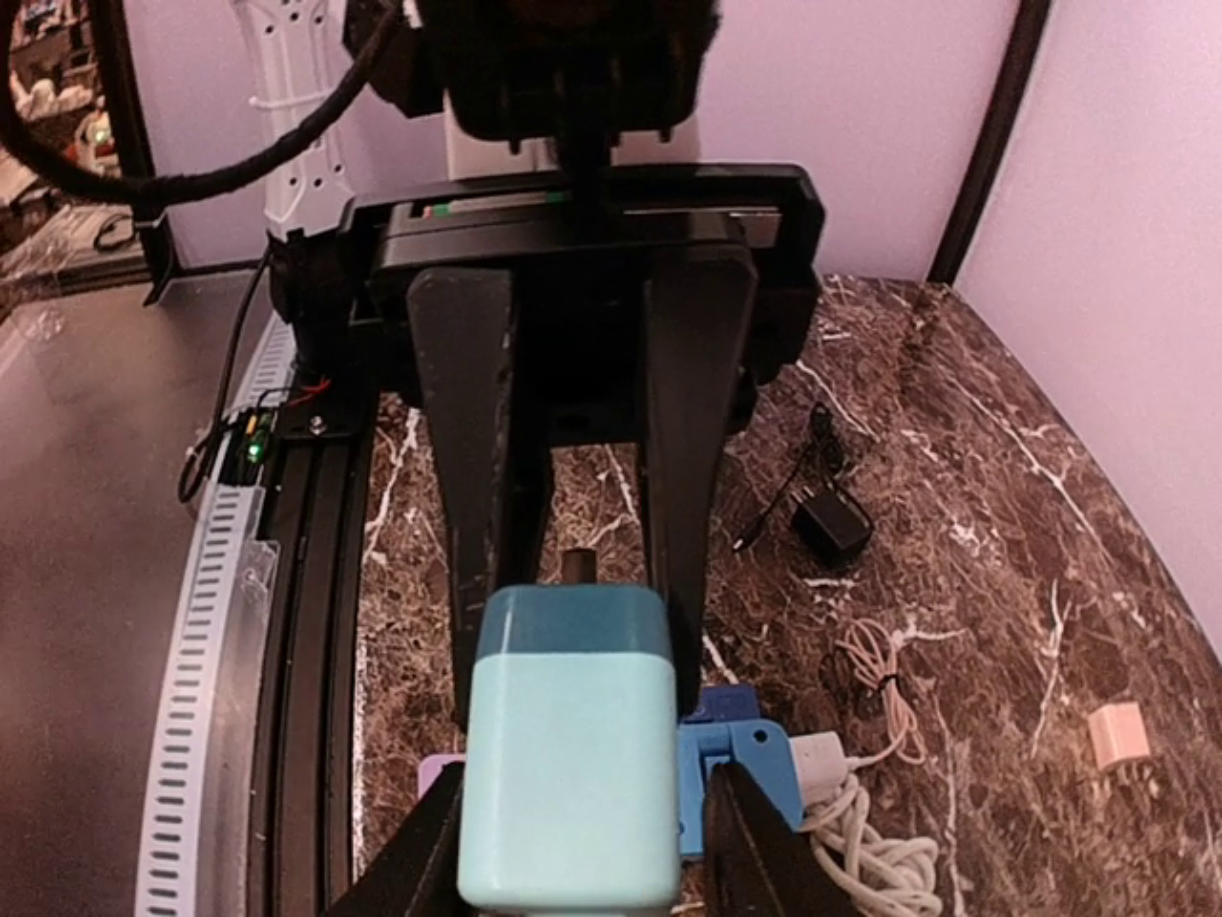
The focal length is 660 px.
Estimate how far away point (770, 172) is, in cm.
12.1
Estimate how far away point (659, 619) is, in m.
0.09
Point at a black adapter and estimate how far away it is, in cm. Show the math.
Position in the image: (833, 526)
Endpoints: (804, 489), (858, 557)
Span in the image = sqrt((858 - 804)**2 + (557 - 489)**2) = 87 px
Physical span ~ 6.2 cm
Distance = focal length * physical span / span in the image = 660 * 6.2 / 87 = 47.0 cm
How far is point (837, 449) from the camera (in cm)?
52.1
